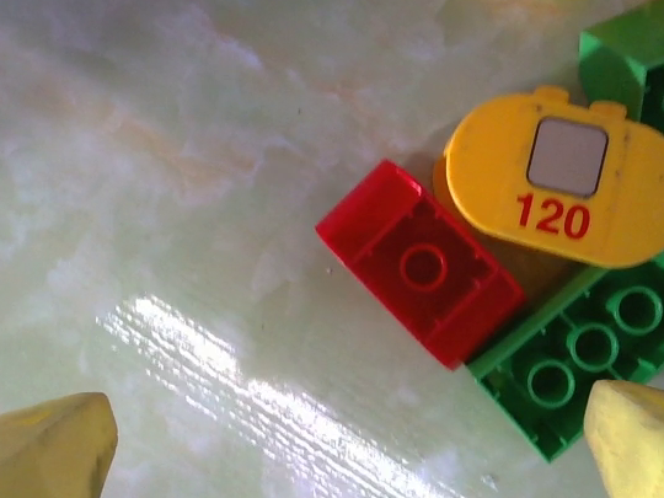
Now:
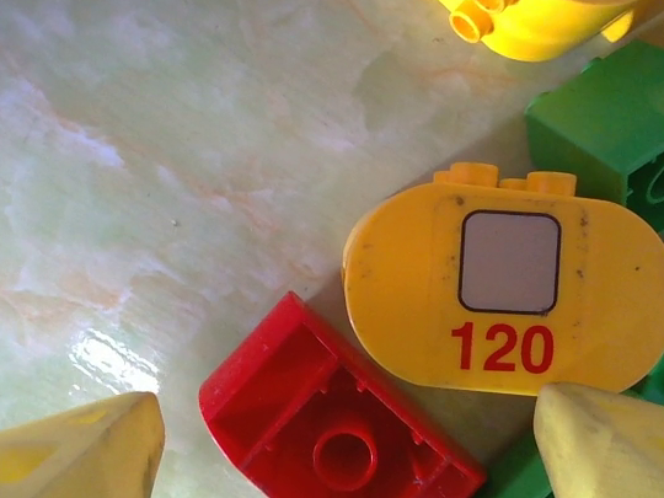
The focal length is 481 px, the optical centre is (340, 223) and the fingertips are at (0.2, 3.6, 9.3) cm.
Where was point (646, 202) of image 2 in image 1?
[662, 109]
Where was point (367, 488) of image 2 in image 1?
[438, 291]
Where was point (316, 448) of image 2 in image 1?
[403, 257]
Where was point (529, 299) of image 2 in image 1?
[577, 185]
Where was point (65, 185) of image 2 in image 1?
[220, 81]
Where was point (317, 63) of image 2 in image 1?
out of view
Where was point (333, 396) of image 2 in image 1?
[417, 222]
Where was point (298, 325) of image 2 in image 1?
[393, 175]
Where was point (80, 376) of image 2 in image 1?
[223, 222]
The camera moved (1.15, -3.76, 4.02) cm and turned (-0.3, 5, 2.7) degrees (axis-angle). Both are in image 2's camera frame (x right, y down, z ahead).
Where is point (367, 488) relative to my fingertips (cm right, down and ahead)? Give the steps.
Same point in image 1: (438, 291)
Lens distortion: small
With the camera's turn undone = (438, 291) rotated by (0.3, -5, -2.7) degrees = (398, 284)
Parallax in y = 284 - 488 = -204 px
Pixels from centre = 284 - 223 = 61 px
Depth = (focal length × move down - pixels from centre × move ahead) / parallax = (481 × (-3.76) - 61 × 4.02) / (-204) = (-1808.56 - 245.22) / (-204) = -2053.78 / (-204) = 10.1 cm
Right of the camera = (x - centre x) × depth / focal length = (367 - 340) × 10.1 / 481 = 0.6 cm
Down from the camera = (y - centre y) × depth / focal length = (488 - 223) × 10.1 / 481 = 5.6 cm
Offset = (right, down, depth) - fingertips = (0.6, 5.6, 10.1) - (0.2, 3.6, 9.3) = (0.4, 2.0, 0.8) cm
Between the fingers? no
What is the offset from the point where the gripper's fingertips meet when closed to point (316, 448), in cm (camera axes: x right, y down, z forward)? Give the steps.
Same point in image 1: (403, 257)
Lens distortion: small
With the camera's turn undone = (403, 257) rotated by (0.3, -5, -2.7) degrees = (362, 252)
Parallax in y = 252 - 448 = -196 px
Pixels from centre = 252 - 223 = 29 px
Depth = (focal length × move down - pixels from centre × move ahead) / parallax = (481 × (-3.76) - 29 × 4.02) / (-196) = (-1808.56 - 116.58) / (-196) = -1925.14 / (-196) = 9.8 cm
Right of the camera = (x - centre x) × depth / focal length = (316 - 340) × 9.8 / 481 = -0.5 cm
Down from the camera = (y - centre y) × depth / focal length = (448 - 223) × 9.8 / 481 = 4.6 cm
Offset = (right, down, depth) - fingertips = (-0.5, 4.6, 9.8) - (0.2, 3.6, 9.3) = (-0.7, 1.0, 0.5) cm
Between the fingers? maybe
